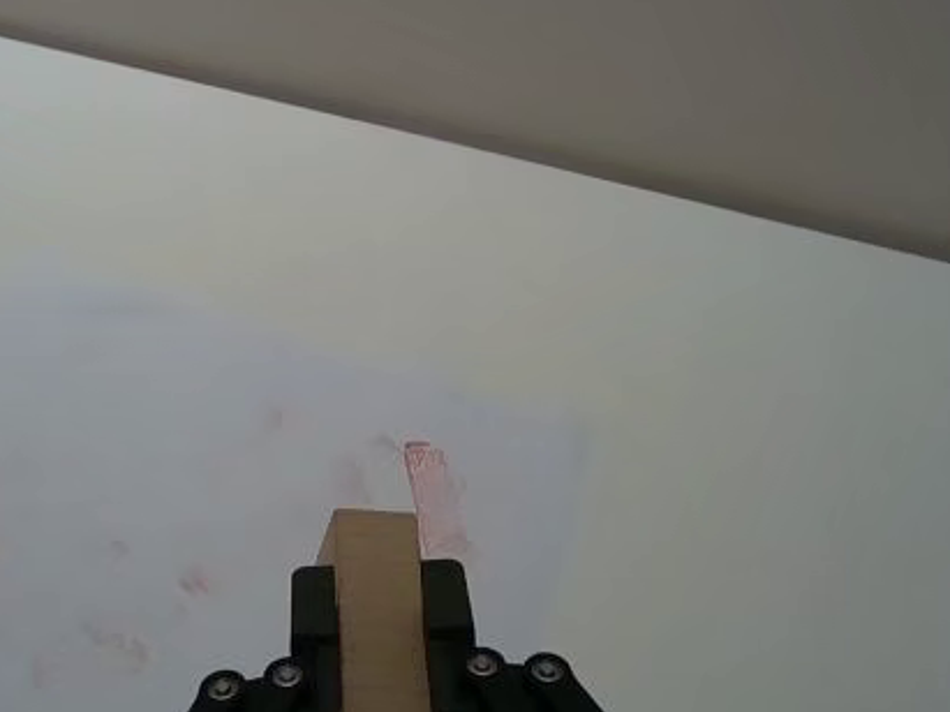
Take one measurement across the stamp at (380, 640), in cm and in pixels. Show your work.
Real span ≈ 1.7 cm
Edge pixels: (339, 643), (425, 637)
Span in pixels = √((425 - 339)² + (643 - 637)²) = 86 px
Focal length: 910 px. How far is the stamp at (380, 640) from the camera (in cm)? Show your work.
Depth = focal length · real span / span in pixels = 910 · 1.7 / 86 = 18.0 cm
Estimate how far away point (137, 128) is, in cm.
41.9
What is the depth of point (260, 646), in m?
0.269
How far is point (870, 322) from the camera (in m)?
0.355
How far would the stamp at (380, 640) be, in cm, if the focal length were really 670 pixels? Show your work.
Depth = focal length · real span / span in pixels = 670 · 1.7 / 86 = 13.2 cm
